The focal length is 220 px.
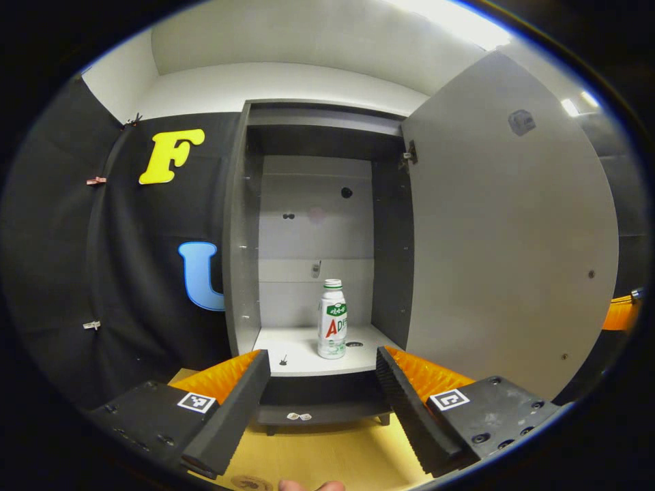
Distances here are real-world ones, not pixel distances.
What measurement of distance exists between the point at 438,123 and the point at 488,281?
12.43 inches

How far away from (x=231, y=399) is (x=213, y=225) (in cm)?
81.1

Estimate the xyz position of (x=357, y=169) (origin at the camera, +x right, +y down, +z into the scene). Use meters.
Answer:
(0.104, -0.296, 0.704)

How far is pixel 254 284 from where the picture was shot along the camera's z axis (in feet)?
1.810

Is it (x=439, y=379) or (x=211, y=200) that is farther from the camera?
(x=211, y=200)

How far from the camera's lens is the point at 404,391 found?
3.13 inches

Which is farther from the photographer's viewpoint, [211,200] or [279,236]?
[211,200]

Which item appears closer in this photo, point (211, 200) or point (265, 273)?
point (265, 273)

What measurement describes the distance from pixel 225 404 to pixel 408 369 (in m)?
0.101

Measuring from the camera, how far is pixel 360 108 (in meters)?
0.406

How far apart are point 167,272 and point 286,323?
52.2 centimetres

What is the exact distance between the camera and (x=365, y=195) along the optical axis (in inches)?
27.65

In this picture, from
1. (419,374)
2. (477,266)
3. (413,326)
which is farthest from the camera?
(413,326)

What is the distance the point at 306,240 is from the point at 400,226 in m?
0.285

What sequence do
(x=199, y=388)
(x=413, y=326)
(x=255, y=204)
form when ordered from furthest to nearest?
(x=255, y=204)
(x=413, y=326)
(x=199, y=388)

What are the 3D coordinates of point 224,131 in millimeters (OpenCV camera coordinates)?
(-473, -607, 802)

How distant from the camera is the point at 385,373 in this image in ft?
0.377

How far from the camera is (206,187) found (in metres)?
0.761

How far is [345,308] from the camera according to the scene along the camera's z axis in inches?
17.88

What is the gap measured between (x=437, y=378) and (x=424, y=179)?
39.3 cm

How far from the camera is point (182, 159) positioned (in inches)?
28.68

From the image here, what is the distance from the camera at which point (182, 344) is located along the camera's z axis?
66.7 cm

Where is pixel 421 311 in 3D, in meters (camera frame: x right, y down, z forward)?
(0.183, 0.143, 0.376)
